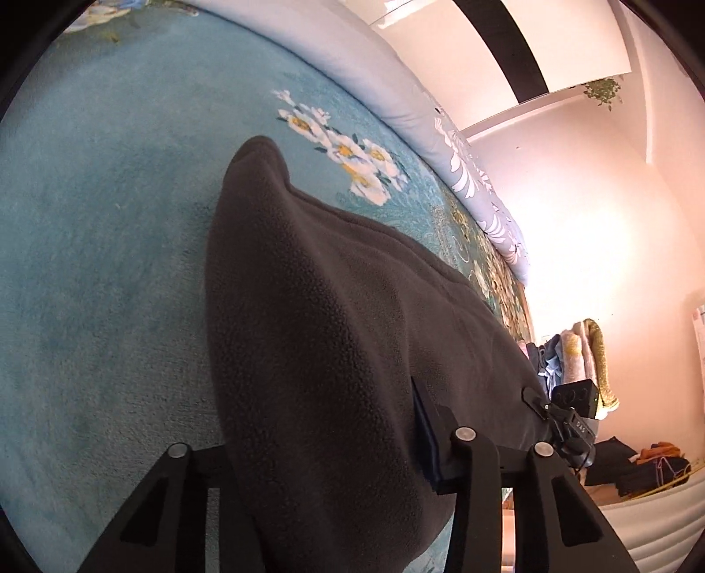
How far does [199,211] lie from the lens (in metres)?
0.133

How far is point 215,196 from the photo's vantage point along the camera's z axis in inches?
5.67

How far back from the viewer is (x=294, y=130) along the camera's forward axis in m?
0.224

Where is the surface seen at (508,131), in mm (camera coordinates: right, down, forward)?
(1915, -2270, 2474)

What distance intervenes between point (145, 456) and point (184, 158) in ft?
0.565

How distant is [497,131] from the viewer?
2.584 metres

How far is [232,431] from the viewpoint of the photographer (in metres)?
0.070

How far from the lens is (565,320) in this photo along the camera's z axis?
176.1 cm

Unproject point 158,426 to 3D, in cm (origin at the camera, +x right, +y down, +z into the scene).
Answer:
(-8.9, 5.1, 8.9)

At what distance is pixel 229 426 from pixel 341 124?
361 mm

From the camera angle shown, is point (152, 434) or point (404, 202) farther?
point (404, 202)

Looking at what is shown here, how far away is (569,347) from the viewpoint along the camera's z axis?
448 millimetres

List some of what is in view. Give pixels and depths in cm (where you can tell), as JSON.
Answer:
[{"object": "teal floral blanket", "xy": [110, 265]}, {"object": "dark grey fleece", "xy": [335, 353], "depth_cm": 8.9}]

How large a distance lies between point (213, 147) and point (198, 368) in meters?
0.151

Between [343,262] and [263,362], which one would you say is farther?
[343,262]

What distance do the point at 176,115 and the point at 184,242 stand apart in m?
0.113

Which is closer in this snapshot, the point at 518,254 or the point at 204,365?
the point at 204,365

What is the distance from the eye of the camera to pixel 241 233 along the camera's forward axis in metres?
0.097
